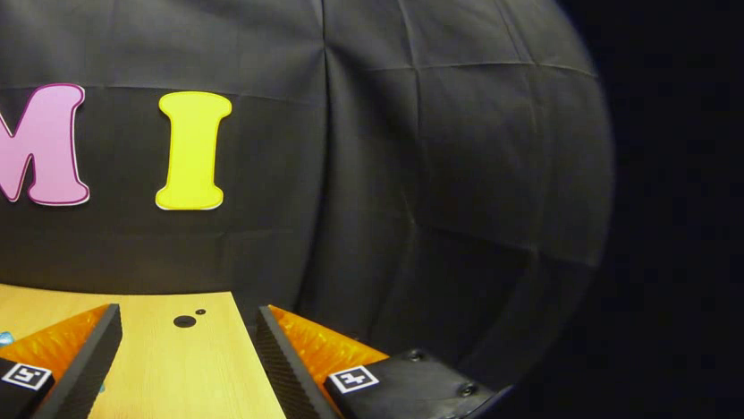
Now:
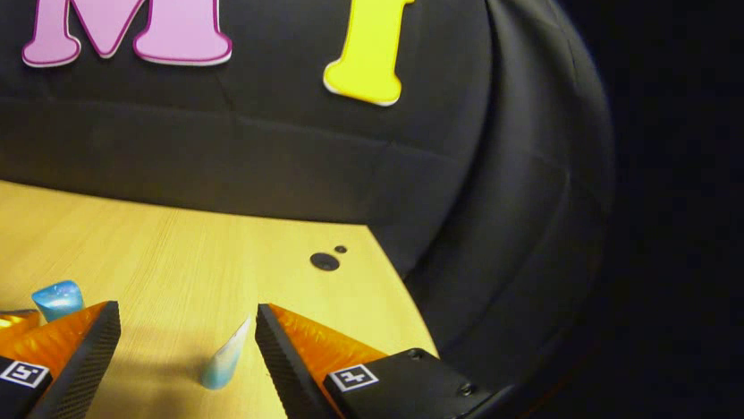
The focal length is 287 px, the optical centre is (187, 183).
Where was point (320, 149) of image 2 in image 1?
[168, 246]
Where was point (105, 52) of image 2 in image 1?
[12, 198]
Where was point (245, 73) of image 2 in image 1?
[102, 204]
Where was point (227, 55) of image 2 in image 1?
[87, 197]
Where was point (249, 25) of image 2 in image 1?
[101, 167]
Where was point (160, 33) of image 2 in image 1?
[43, 185]
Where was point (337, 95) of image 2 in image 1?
[170, 210]
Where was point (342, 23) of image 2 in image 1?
[165, 156]
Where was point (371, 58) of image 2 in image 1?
[192, 178]
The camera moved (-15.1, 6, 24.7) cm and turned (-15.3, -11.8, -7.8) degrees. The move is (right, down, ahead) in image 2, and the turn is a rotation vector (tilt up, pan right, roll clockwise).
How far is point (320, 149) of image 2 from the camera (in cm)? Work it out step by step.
In image 1: (168, 246)
Lens distortion: too large to triangulate
Estimated depth ≈ 47.5 cm
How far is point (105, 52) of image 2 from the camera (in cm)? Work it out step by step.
In image 1: (12, 198)
Lens distortion: too large to triangulate
Estimated depth ≈ 41.8 cm
